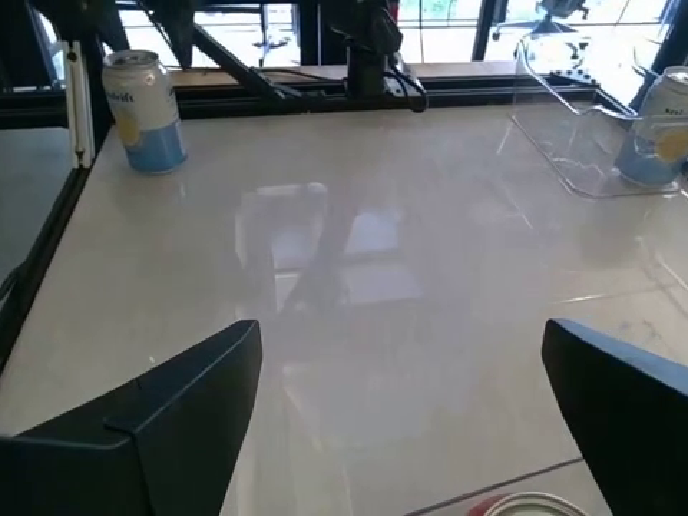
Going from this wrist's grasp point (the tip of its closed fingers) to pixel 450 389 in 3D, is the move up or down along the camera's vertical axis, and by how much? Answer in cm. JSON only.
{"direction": "down", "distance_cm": 8.0}

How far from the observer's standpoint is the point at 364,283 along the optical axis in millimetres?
427

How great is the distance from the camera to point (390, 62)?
684mm

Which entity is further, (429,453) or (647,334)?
(647,334)

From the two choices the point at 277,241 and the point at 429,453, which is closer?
the point at 429,453

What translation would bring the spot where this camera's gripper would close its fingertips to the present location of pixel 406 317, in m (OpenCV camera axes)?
(0.039, 0.032, 0.288)

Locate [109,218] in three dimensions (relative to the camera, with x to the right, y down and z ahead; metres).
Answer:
(-0.241, -0.041, 0.489)

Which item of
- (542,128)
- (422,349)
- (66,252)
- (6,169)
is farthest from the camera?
(542,128)

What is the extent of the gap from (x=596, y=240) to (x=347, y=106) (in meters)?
0.388

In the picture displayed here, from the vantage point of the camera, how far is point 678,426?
0.213 ft

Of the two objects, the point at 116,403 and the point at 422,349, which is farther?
the point at 422,349

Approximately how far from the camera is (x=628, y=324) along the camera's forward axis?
39.1cm

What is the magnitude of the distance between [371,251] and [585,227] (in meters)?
0.238

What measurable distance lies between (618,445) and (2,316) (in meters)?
0.449

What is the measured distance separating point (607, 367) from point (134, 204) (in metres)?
0.511

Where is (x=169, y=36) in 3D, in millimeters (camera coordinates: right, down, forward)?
(-165, -210, 446)

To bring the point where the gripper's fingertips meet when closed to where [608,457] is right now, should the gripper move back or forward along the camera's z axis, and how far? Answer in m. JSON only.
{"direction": "back", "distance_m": 0.027}

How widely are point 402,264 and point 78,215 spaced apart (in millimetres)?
337

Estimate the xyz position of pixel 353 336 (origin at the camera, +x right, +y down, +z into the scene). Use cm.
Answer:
(0.8, 6.4, 38.2)

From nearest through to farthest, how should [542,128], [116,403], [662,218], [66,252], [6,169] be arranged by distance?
1. [116,403]
2. [66,252]
3. [662,218]
4. [6,169]
5. [542,128]

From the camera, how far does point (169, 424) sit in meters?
0.068

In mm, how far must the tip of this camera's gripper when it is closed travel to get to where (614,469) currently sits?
47

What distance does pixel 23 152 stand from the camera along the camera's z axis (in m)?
0.584

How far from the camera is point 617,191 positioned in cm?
54.1

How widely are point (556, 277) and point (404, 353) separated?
0.177 meters

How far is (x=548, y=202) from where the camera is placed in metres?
0.524

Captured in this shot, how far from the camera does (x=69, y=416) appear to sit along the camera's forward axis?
64 mm
